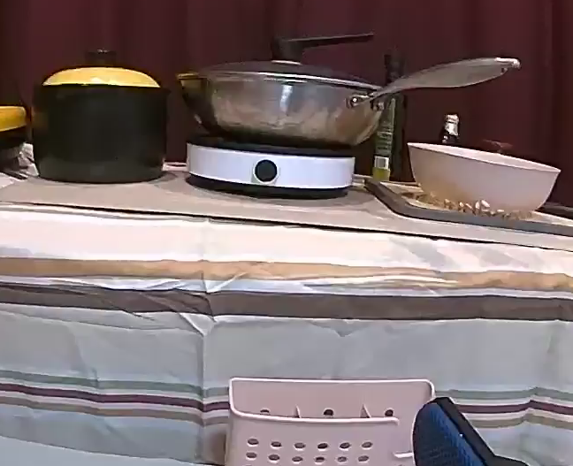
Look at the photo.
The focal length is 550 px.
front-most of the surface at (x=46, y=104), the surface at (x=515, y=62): The surface at (x=515, y=62)
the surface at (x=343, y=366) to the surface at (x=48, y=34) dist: 88 cm
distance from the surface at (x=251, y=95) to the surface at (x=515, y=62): 33 cm
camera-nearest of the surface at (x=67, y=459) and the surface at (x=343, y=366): The surface at (x=67, y=459)
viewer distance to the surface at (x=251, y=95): 69 cm
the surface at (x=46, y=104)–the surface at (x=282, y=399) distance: 55 cm
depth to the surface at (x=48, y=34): 101 cm
